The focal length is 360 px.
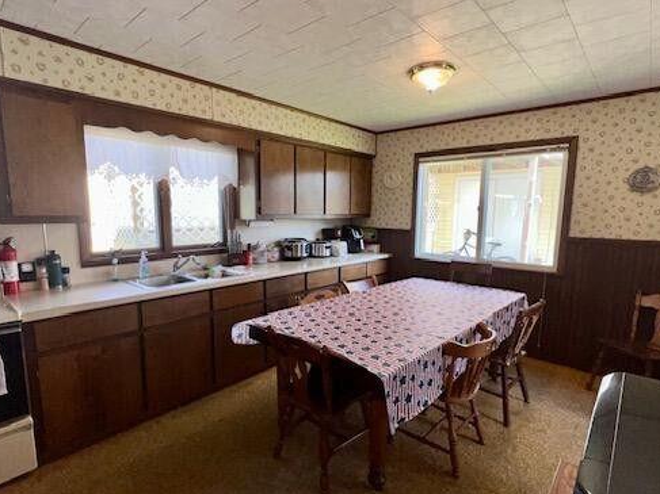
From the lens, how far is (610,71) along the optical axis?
2522mm

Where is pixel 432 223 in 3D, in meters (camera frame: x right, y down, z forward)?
(1.20, -0.26, 4.24)

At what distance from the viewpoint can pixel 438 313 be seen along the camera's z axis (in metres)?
2.30

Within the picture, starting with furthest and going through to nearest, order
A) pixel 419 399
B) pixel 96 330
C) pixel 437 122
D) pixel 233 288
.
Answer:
pixel 437 122 → pixel 233 288 → pixel 96 330 → pixel 419 399

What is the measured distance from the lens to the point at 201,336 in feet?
8.48

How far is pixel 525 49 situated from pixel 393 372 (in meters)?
2.06

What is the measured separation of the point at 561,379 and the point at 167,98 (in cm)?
382

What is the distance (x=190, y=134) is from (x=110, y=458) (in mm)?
2232

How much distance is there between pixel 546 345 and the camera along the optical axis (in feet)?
11.1

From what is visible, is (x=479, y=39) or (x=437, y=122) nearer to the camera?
(x=479, y=39)

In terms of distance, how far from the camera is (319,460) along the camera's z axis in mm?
1983

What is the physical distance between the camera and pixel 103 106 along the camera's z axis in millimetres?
2418

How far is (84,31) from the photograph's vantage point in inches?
81.7

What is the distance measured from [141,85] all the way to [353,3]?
1.60 metres

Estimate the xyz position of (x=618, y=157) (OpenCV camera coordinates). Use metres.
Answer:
(2.36, -0.72, 2.99)

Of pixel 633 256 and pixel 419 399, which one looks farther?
pixel 633 256

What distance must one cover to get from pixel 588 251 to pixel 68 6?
396 centimetres

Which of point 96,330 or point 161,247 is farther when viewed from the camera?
point 161,247

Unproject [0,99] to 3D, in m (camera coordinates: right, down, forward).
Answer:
(-1.76, -0.78, 1.99)

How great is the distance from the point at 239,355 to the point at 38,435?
127 cm

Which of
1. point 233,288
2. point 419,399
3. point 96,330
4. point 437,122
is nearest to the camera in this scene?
point 419,399

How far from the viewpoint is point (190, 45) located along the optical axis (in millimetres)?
2236

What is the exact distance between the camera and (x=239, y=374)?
289 centimetres
